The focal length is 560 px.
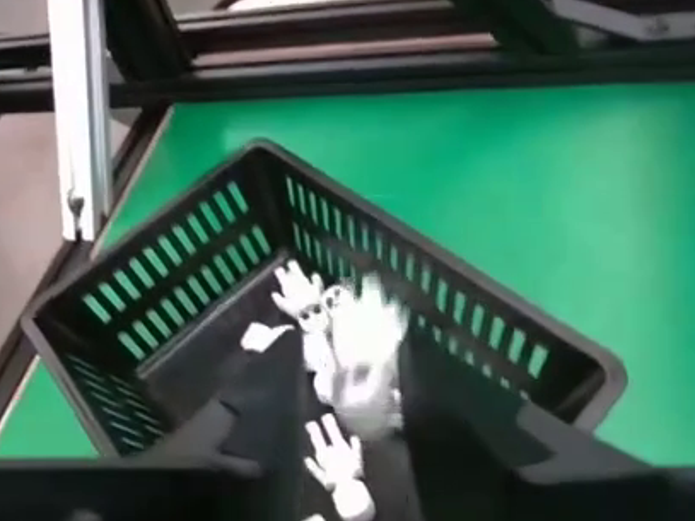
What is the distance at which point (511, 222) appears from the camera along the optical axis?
241 millimetres

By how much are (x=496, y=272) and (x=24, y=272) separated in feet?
4.511

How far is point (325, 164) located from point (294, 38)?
106 mm

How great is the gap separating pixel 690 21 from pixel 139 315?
27.8 centimetres

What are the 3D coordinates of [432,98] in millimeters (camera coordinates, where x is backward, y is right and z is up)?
(-299, 45, 86)

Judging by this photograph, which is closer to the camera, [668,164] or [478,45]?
[668,164]

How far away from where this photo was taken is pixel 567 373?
0.151 metres

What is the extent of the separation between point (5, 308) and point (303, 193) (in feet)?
4.294

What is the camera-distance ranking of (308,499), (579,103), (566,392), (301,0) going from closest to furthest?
(566,392)
(308,499)
(579,103)
(301,0)

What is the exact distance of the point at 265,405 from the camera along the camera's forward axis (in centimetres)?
7.2

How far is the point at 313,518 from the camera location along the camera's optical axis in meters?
0.176

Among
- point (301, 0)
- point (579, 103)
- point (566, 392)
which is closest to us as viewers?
point (566, 392)

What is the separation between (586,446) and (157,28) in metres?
0.309

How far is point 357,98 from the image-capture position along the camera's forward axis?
1.020ft

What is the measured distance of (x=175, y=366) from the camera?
0.720 ft

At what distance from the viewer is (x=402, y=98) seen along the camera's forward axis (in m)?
0.304

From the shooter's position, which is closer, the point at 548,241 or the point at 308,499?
the point at 308,499

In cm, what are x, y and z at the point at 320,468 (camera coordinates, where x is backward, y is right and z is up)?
(-18.3, -0.9, -6.9)

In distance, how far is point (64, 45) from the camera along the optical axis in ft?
0.864

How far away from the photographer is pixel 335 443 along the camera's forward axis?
18.7 centimetres

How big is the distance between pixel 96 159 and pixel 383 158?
0.482 feet

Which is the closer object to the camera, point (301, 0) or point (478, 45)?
point (478, 45)

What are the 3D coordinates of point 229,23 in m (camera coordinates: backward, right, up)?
(-0.346, -0.075, 0.150)
